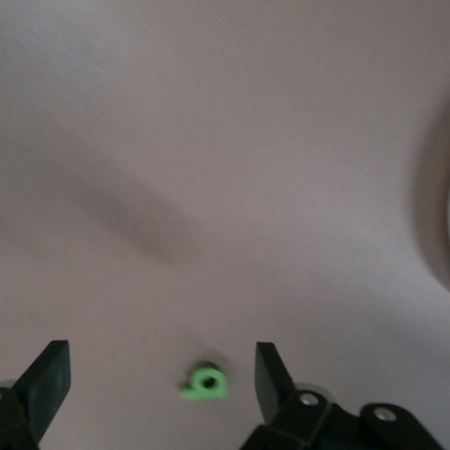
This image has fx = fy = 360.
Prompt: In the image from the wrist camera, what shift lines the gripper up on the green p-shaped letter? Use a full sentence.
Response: For a straight-on approach to the green p-shaped letter, shift the end effector 2.7cm right and 6.1cm down.

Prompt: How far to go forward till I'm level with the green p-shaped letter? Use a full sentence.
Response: For the fingertips to be even with the green p-shaped letter, the arm must advance 9.9cm.

